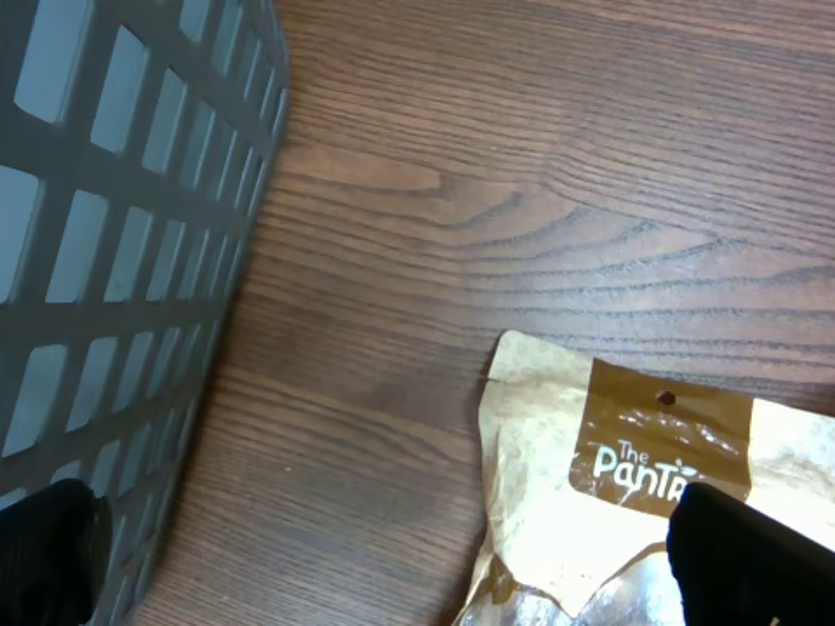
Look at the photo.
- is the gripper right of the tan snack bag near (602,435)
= No.
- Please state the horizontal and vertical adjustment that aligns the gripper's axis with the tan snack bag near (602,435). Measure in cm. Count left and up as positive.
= -9.9, -8.0
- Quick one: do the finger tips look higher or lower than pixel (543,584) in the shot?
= Higher.
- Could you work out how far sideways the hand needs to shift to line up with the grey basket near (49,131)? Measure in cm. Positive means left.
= 6.4
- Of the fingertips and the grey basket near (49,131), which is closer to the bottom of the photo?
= The fingertips.
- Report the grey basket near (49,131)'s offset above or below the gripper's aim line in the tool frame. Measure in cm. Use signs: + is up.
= 5.6
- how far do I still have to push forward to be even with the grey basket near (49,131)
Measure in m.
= 0.046
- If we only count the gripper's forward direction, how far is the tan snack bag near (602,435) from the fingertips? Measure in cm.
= 12.2
